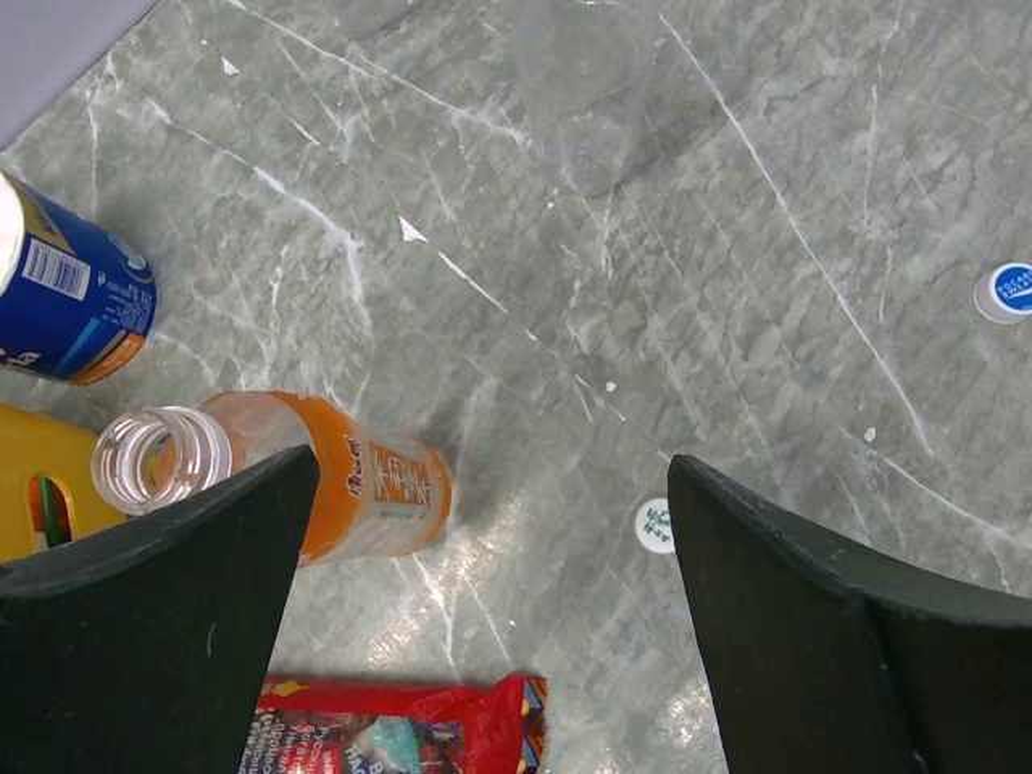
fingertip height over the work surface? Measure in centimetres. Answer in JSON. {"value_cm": 21.5}
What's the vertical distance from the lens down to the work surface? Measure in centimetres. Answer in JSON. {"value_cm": 36.2}
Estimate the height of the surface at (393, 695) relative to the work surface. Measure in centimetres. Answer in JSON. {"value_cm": 2.1}
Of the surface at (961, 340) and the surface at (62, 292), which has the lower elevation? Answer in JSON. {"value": "surface at (961, 340)"}
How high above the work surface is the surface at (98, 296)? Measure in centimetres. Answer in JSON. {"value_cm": 4.7}
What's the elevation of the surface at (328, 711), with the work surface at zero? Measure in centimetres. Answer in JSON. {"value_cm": 3.0}
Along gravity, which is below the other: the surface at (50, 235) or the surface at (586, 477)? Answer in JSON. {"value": "surface at (586, 477)"}
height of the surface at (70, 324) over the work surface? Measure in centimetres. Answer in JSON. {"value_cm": 5.4}
